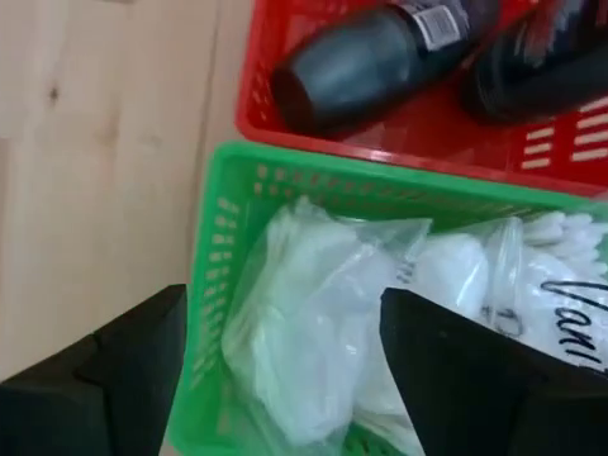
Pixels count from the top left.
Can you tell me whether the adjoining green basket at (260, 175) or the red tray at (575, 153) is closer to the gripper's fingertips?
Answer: The adjoining green basket.
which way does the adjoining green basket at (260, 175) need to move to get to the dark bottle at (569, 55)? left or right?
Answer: Right.
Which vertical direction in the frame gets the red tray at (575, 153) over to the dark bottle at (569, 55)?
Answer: Up.
